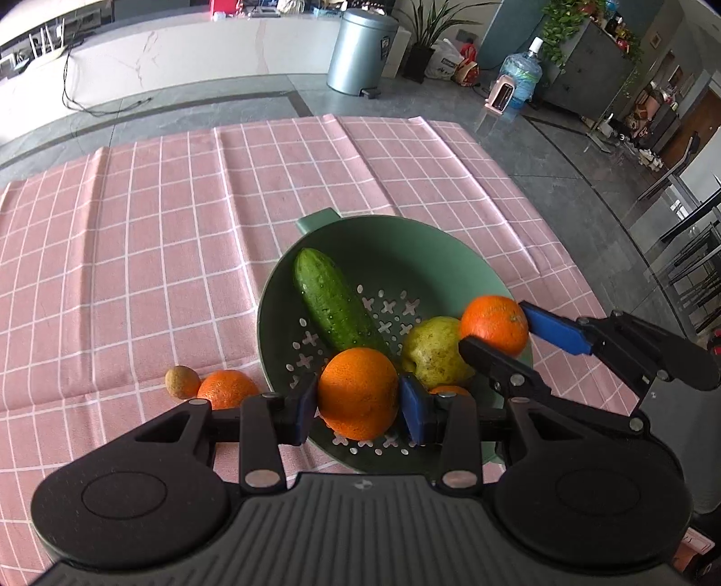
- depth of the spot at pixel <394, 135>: 468 millimeters
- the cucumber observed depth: 212 millimeters
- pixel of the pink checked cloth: <157, 226>
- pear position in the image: <432, 352>
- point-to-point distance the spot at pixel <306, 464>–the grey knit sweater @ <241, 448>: can't see any grey knit sweater
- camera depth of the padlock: can't see any padlock
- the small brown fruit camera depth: 209 millimeters
